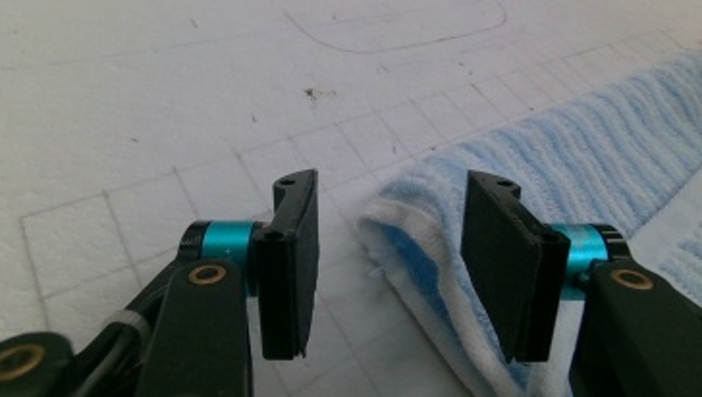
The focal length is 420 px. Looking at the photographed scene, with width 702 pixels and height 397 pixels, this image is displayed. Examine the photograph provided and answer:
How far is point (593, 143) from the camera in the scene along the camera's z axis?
0.191 meters

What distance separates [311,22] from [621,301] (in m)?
0.172

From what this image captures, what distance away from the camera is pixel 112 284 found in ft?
0.341

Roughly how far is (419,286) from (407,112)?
0.256 ft

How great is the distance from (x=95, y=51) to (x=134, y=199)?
0.067 metres

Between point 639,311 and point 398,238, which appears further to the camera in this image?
point 398,238

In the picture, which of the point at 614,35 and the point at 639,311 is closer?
the point at 639,311

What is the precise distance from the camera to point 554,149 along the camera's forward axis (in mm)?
180

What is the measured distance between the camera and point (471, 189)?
99mm

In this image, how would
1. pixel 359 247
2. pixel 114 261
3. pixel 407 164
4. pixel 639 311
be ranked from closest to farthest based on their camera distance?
pixel 639 311 < pixel 114 261 < pixel 359 247 < pixel 407 164

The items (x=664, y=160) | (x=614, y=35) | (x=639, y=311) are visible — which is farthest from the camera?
(x=614, y=35)

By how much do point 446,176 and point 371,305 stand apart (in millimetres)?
49

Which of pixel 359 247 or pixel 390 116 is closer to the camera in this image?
pixel 359 247

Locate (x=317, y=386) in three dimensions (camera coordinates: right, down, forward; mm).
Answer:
(-8, 46, 103)

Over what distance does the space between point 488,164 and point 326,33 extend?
0.309 feet

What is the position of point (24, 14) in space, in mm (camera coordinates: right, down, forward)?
(-118, -66, 147)

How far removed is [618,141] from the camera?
0.198m

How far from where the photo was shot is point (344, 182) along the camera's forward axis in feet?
0.467

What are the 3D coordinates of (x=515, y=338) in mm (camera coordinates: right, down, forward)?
(31, 26, 78)

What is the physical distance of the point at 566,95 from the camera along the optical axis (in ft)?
0.703

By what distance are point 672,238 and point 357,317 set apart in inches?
5.54

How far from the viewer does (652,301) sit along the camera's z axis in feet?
0.207

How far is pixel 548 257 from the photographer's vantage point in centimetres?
7.2
